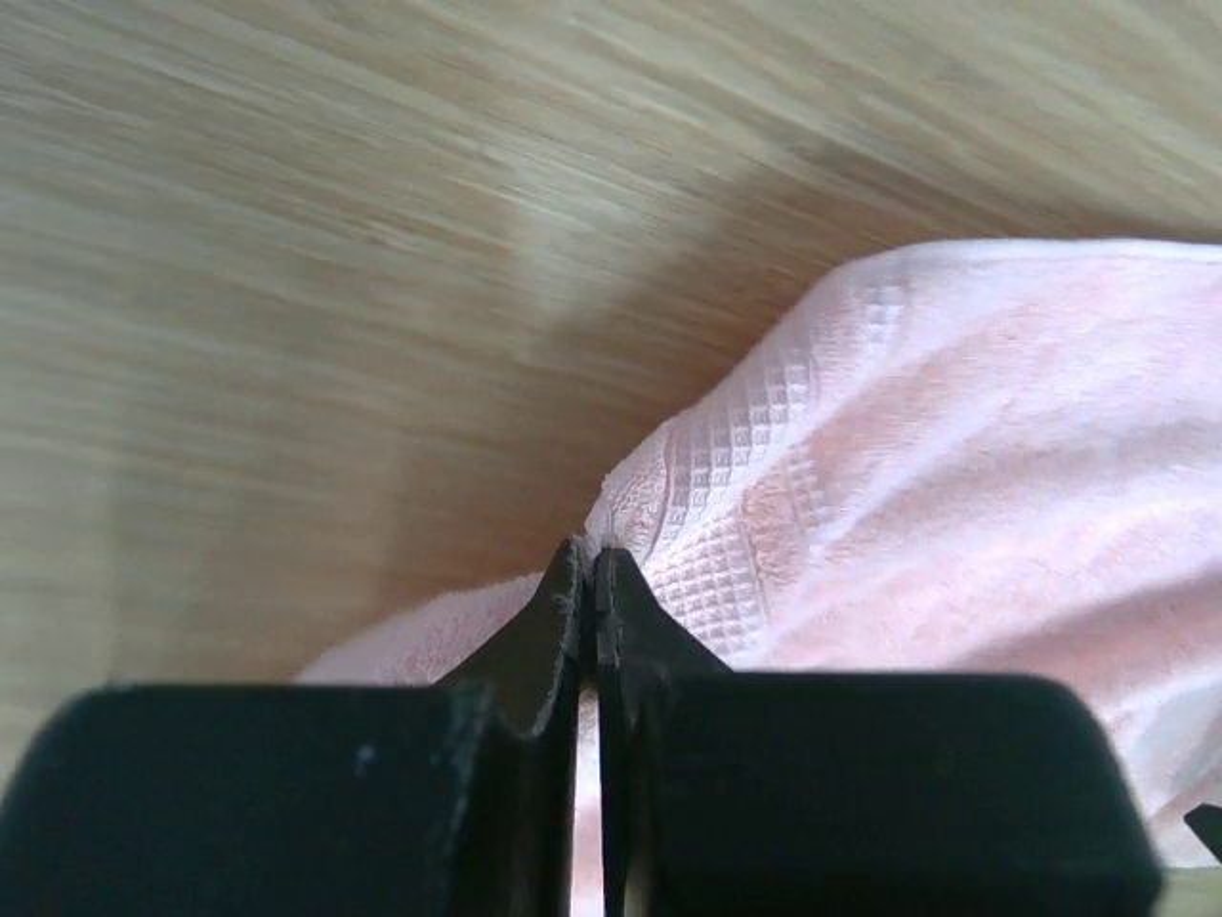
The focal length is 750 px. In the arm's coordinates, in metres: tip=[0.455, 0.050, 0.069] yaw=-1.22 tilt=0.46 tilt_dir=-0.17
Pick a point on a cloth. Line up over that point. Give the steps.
Cloth: pixel (957, 469)
Spot straight below the gripper: (545, 434)
Offset right in the picture ≈ 0.119 m
Offset up in the picture ≈ -0.018 m
Picture right, in the arm's axes = (cos(yaw), sin(yaw)) = (cos(-1.22), sin(-1.22)) = (0.344, -0.939)
Picture up, in the arm's axes = (-sin(yaw), cos(yaw)) = (0.939, 0.344)
Move = offset right × picture right + offset up × picture up = 0.119 × (0.344, -0.939) + (-0.018) × (0.939, 0.344) = (0.024, -0.118) m
Target = tip + move = (0.455, 0.050) + (0.024, -0.118) = (0.479, -0.068) m
Distance to move = √(0.024² + (-0.118)²) = 0.120 m
Lined up before moving (within 0.02 m)? 0.120 ≥ 0.02, so no
